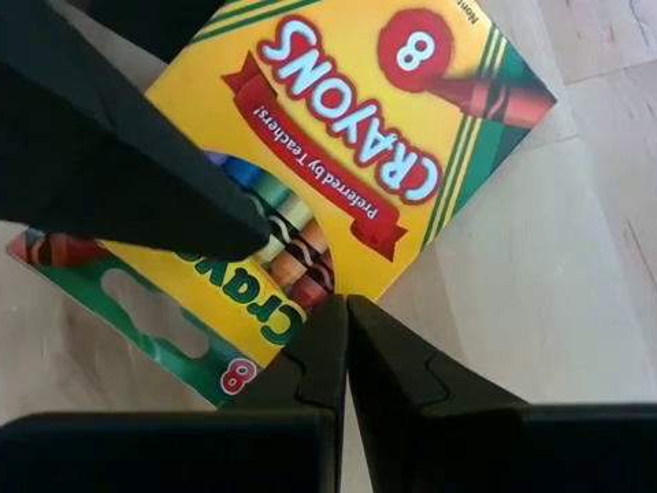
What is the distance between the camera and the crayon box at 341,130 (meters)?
The depth is 0.100 meters.
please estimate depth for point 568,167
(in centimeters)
11.3 centimeters, roughly.
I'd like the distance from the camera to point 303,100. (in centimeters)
About 10.0 centimeters from the camera.
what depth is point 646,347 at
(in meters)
Roughly 0.110 meters from the viewpoint.
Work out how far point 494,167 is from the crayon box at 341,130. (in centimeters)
3.7 centimeters
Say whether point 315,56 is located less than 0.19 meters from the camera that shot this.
Yes.
